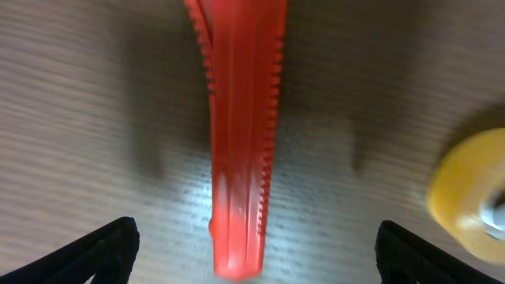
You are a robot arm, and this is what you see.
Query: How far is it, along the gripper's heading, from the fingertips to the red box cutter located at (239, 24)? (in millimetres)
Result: 21 millimetres
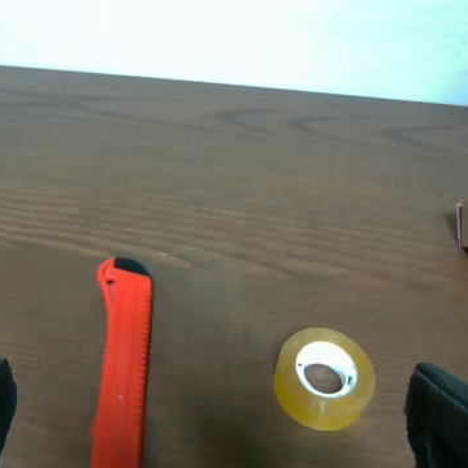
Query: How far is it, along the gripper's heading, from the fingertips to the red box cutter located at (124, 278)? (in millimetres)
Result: 170 millimetres
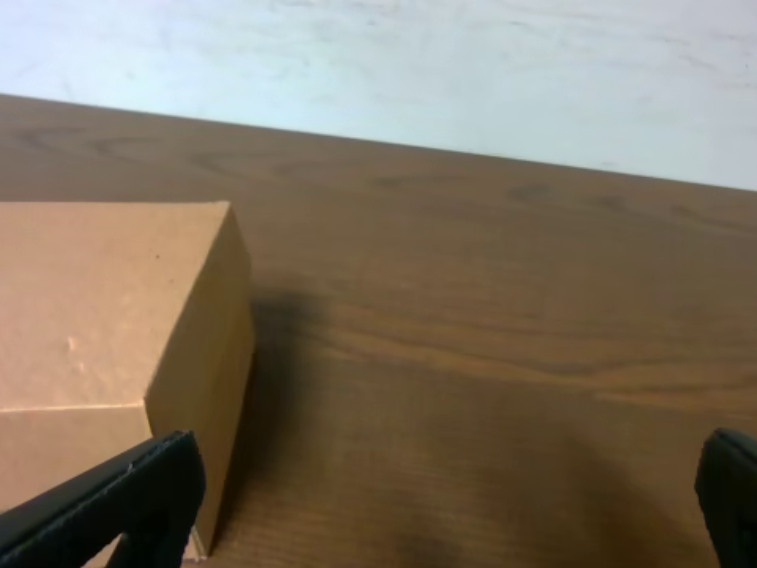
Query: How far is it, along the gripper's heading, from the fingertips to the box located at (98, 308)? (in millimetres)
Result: 92 millimetres
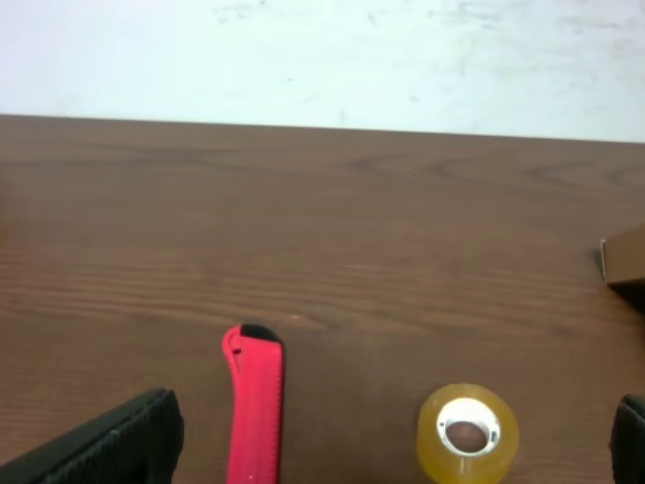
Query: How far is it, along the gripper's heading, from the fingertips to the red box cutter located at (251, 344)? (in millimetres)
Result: 164 millimetres
